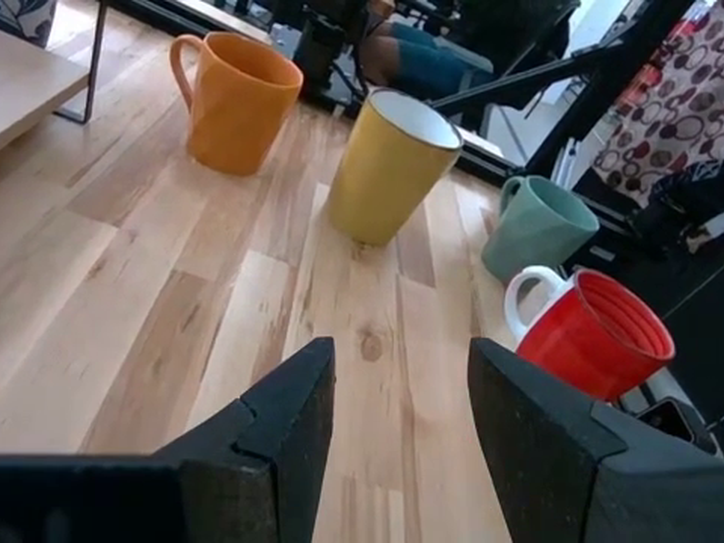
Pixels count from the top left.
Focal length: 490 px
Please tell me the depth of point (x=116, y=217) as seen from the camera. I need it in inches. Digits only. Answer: 13.8
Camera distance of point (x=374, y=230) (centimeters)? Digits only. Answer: 46.0
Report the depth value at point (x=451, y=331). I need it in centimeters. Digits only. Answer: 43.1
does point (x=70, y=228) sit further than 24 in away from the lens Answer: no
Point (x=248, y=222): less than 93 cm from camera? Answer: yes
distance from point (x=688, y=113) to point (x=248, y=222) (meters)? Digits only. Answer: 2.930
